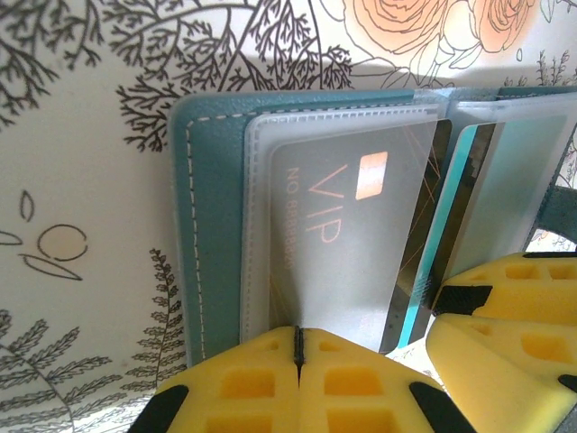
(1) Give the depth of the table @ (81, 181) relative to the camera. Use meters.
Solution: 0.058 meters
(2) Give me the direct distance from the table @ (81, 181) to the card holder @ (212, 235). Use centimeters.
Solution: 2.5 centimeters
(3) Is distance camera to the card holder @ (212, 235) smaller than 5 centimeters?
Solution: no
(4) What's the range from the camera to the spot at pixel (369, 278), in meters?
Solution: 0.101 meters
